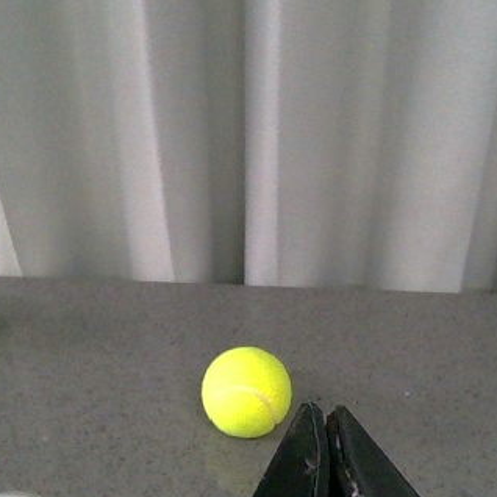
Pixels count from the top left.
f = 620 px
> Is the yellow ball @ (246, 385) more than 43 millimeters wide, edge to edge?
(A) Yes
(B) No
(A)
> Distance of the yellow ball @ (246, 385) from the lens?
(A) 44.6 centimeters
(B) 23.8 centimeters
(A)
